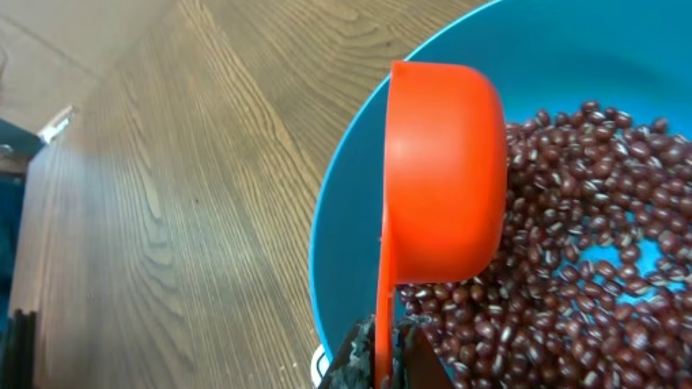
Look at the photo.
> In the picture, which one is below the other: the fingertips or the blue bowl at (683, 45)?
In the picture, the fingertips are below the blue bowl at (683, 45).
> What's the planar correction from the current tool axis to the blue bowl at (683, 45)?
Correction is 0.098m right and 0.051m up.
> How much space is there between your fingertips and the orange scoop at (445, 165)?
Approximately 0.040m.
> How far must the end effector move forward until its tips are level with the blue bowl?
0.086m ahead.
